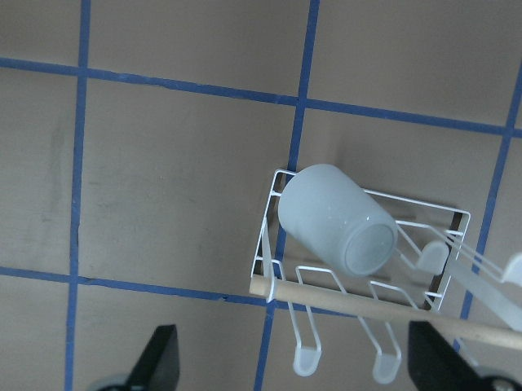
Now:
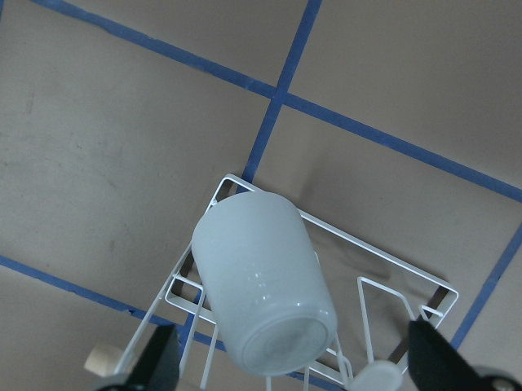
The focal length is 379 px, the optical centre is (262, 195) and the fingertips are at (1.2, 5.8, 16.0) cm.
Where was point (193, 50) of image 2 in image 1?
[233, 85]
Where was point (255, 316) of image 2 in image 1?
[345, 234]
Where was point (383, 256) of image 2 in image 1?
[407, 199]
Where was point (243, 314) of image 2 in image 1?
[336, 235]
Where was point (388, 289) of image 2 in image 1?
[418, 224]
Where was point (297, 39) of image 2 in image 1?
[304, 58]
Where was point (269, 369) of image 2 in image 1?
[363, 269]
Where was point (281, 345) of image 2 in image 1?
[367, 249]
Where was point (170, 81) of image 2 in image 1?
[220, 112]
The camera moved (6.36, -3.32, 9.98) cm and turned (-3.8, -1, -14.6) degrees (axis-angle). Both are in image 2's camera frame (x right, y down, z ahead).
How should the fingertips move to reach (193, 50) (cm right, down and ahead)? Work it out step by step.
Match in image 1: (233, 85)
Lens distortion: small
With the camera's turn undone = (233, 85) rotated by (3.8, 1, 14.6) degrees = (272, 54)
Shift in x = 272 - 193 = 79 px
Pixels from centre = 272 - 262 = 10 px
Depth = (focal length * move right - pixels from centre * move ahead) / shift = (379 * 6.36 - 10 * 9.98) / 79 = (2410.44 - 99.8) / 79 = 2310.64 / 79 = 29.2 cm
Right of the camera = (x - centre x) * depth / focal length = (193 - 262) * 29.2 / 379 = -5.3 cm
Down from the camera = (y - centre y) * depth / focal length = (50 - 195) * 29.2 / 379 = -11.2 cm
Offset = (right, down, depth) - fingertips = (-5.3, -11.2, 29.2) - (1.2, 5.8, 16.0) = (-6.5, -17.0, 13.2) cm
If I closed now, would that point be between the fingertips? no
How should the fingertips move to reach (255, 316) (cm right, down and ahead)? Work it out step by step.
Match in image 1: (345, 234)
Lens distortion: small
With the camera's turn undone = (345, 234) rotated by (3.8, 1, 14.6) degrees = (342, 230)
Shift in x = 342 - 255 = 87 px
Pixels from centre = 342 - 262 = 80 px
Depth = (focal length * move right - pixels from centre * move ahead) / shift = (379 * 6.36 - 80 * 9.98) / 87 = (2410.44 - 798.4) / 87 = 1612.04 / 87 = 18.5 cm
Right of the camera = (x - centre x) * depth / focal length = (255 - 262) * 18.5 / 379 = -0.3 cm
Down from the camera = (y - centre y) * depth / focal length = (316 - 195) * 18.5 / 379 = 5.9 cm
Offset = (right, down, depth) - fingertips = (-0.3, 5.9, 18.5) - (1.2, 5.8, 16.0) = (-1.5, 0.1, 2.5) cm
If I closed now, would that point be between the fingertips? no
